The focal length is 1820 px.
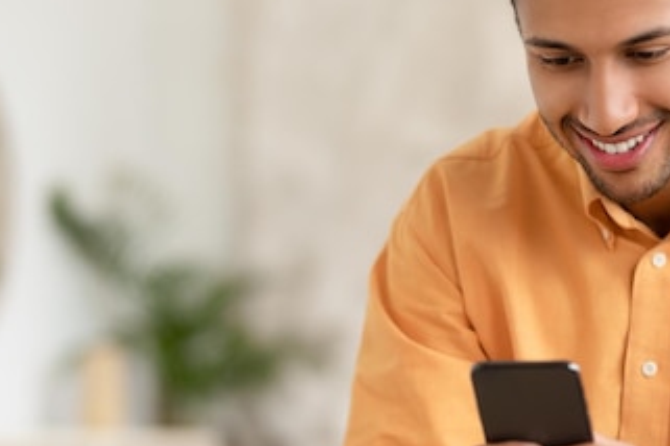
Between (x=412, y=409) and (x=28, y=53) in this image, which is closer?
(x=412, y=409)

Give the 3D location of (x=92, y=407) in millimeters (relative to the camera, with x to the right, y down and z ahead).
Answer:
(-701, 535, 5296)

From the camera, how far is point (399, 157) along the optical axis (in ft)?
18.3

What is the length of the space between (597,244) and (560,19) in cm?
27

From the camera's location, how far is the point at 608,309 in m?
1.83

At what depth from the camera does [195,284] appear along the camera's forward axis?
19.1 feet

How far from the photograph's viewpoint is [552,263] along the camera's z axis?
189 cm

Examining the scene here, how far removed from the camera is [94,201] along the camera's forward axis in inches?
226

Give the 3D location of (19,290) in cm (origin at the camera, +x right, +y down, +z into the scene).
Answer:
(-93, 20, 540)

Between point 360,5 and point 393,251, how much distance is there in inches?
150

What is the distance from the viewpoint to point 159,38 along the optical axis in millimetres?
6069

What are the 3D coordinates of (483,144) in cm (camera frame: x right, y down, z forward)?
(16, -9, 201)

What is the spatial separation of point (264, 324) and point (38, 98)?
1026mm

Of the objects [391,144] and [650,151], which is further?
[391,144]

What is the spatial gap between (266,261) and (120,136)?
0.62 m

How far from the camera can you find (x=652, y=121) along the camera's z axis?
1758 mm

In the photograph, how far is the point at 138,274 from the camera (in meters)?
5.72

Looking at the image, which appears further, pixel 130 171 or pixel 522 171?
pixel 130 171

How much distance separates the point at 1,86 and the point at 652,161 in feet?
12.4

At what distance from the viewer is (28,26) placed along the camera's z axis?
17.9ft

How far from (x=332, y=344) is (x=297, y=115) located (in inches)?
29.5
